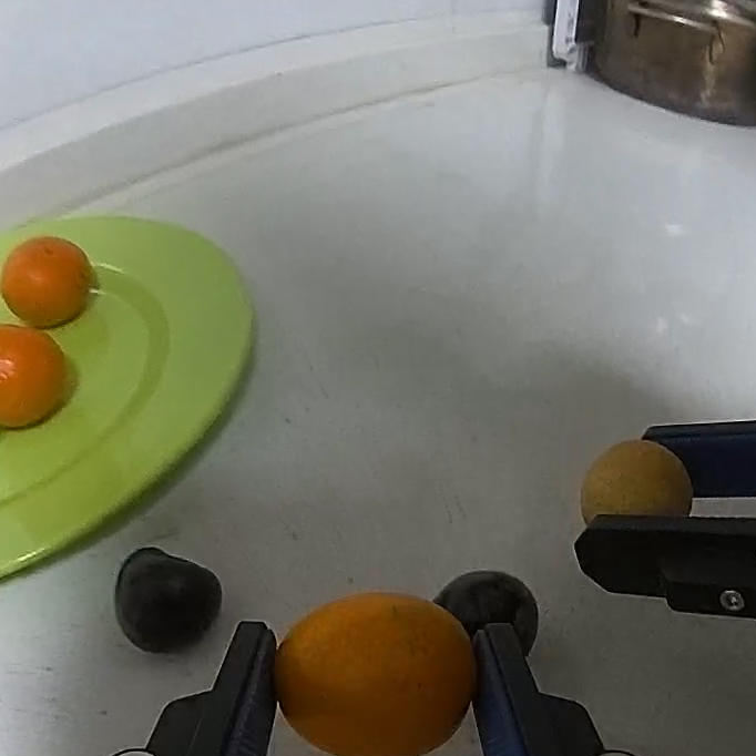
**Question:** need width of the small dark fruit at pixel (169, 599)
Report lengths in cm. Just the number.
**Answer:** 2.7

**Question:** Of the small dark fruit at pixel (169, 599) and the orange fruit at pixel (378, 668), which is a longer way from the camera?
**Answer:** small dark fruit

